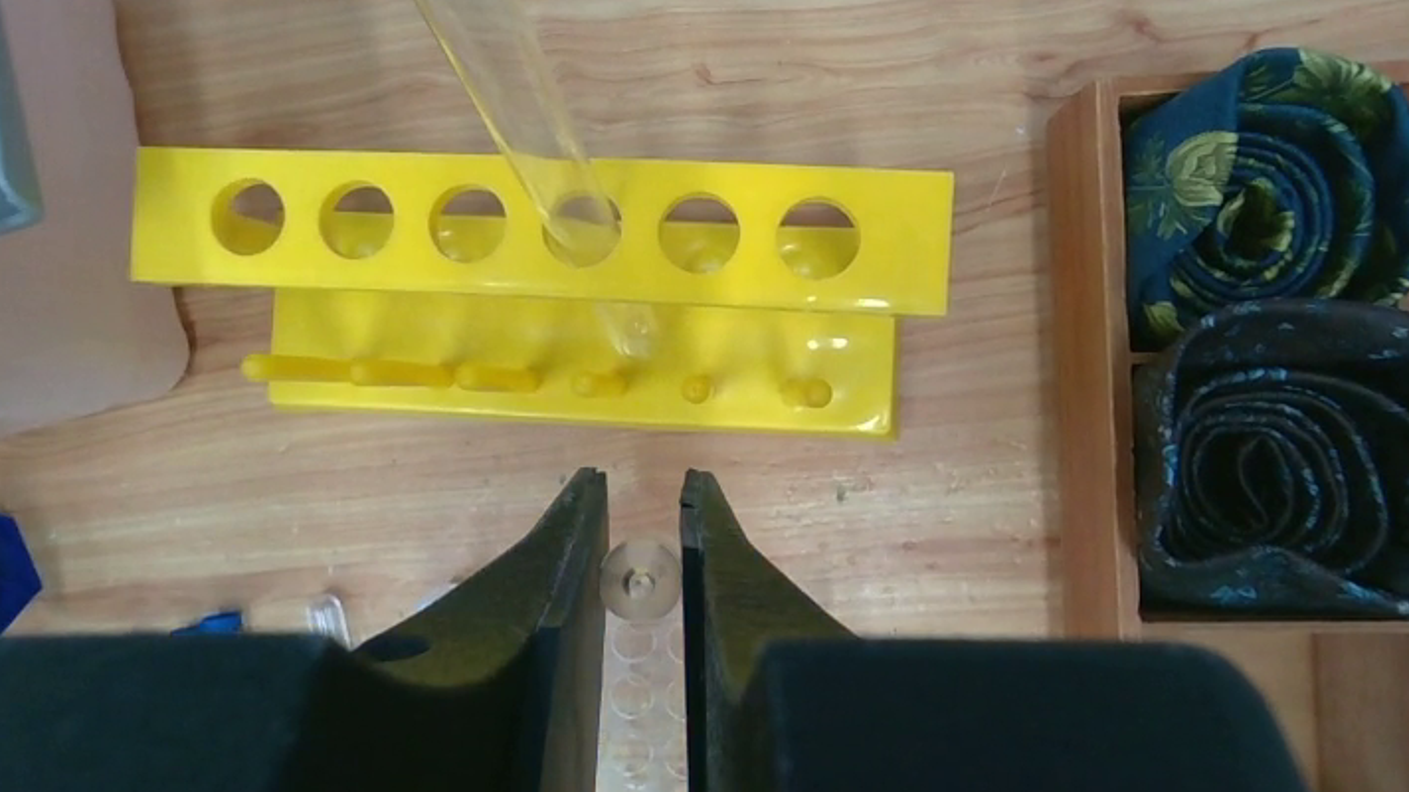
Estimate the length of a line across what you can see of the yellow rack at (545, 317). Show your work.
Actual span ≈ 22.5 cm
Opposite edges: (133, 268), (944, 306)
Span in pixels = sqrt((944 - 133)^2 + (306 - 268)^2) = 812 px
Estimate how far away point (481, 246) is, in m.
0.24
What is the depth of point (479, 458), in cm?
32.3
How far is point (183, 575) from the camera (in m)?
0.33
